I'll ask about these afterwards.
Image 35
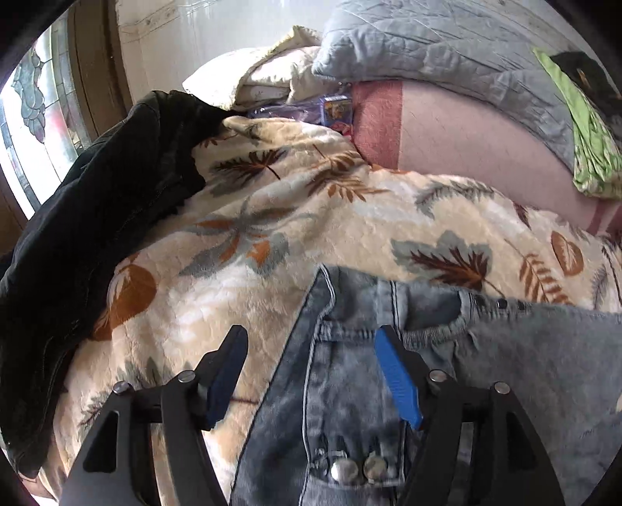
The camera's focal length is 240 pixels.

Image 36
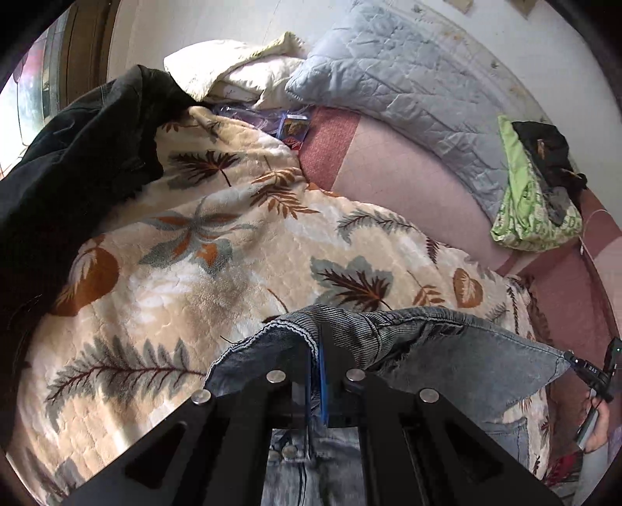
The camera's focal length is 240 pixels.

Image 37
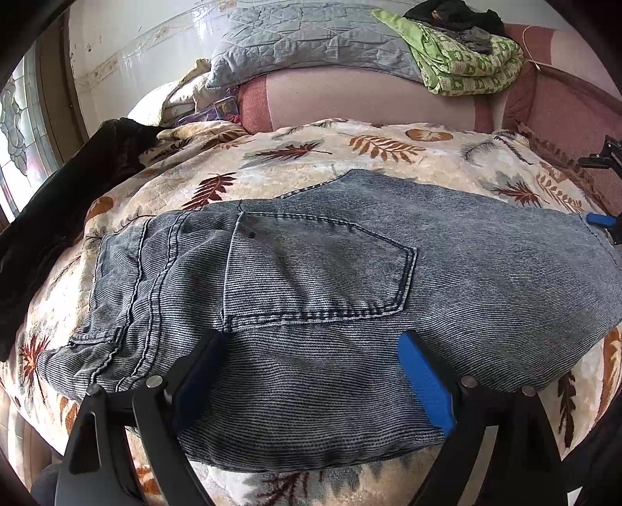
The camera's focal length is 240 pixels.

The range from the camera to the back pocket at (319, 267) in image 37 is 13.7 cm.
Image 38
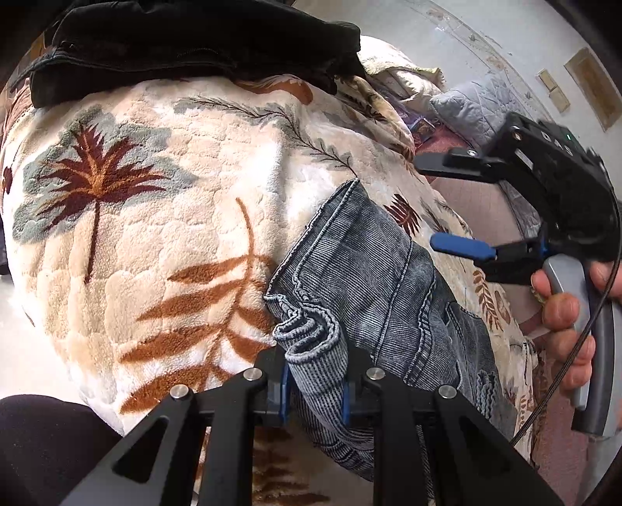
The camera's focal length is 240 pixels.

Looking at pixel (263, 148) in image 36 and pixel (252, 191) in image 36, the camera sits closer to pixel (252, 191) in image 36.
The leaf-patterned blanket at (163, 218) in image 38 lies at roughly 11.3 cm from the camera.
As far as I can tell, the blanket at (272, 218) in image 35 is 28.4 cm from the camera.
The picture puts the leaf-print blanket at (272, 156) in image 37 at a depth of 36.6 cm.
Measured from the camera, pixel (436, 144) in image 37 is 37.9 cm away.
